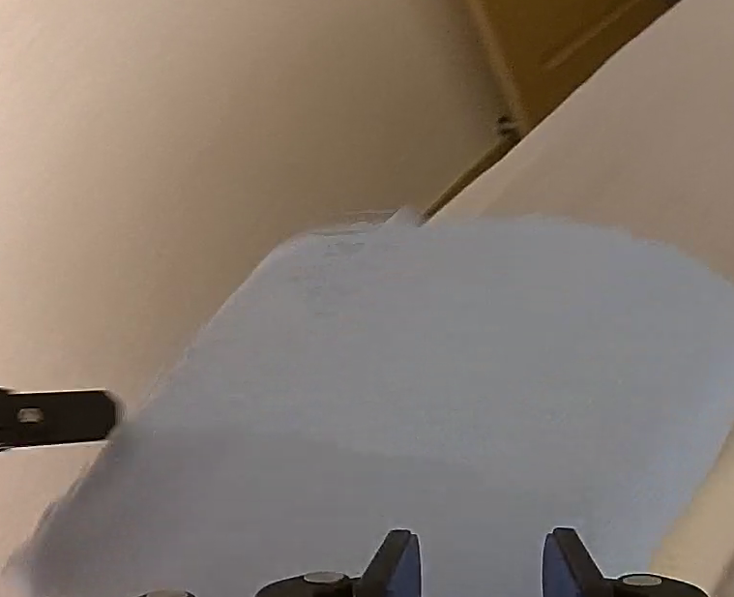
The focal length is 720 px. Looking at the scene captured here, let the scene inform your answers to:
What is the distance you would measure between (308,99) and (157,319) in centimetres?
49.1

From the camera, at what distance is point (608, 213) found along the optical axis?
35.8cm

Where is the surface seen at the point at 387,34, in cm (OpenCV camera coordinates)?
(2.7, -54.4, 140.6)

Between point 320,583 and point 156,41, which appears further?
point 156,41

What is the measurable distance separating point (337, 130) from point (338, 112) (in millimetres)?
34

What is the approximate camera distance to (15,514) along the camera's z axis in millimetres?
1000

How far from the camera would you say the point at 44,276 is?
39.70 inches

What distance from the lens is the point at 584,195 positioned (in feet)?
1.25

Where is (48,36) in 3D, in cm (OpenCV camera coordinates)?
(-48.5, -39.9, 95.0)

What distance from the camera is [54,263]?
1.02m

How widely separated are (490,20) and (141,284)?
943 millimetres

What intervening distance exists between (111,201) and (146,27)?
284 mm

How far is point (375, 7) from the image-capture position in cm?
137.2

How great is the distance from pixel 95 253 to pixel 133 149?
0.17 m

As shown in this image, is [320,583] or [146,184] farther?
[146,184]

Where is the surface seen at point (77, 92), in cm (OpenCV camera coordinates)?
(-44.6, -31.9, 100.1)

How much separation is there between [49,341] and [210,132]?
1.413 feet

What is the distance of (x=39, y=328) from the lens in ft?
3.32

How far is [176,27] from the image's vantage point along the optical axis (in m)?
1.10

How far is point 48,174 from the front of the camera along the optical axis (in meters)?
0.99
